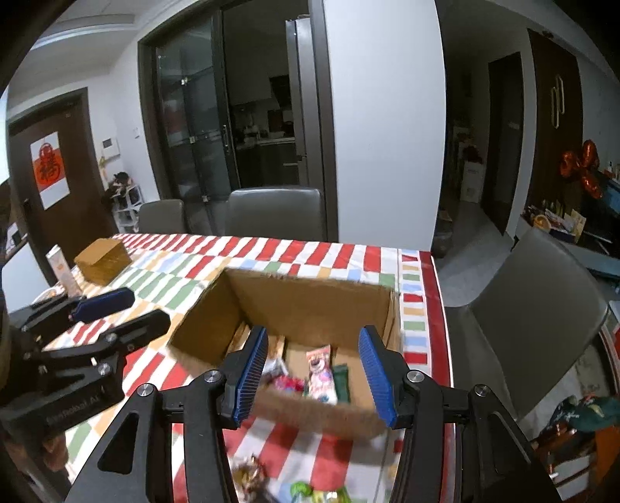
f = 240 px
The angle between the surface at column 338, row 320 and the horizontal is 89 deg.
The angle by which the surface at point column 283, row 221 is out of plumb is 30 deg.
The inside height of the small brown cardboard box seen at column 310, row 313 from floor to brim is 141 mm.
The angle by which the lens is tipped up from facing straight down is 58 deg.
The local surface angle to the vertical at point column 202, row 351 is 0 deg.
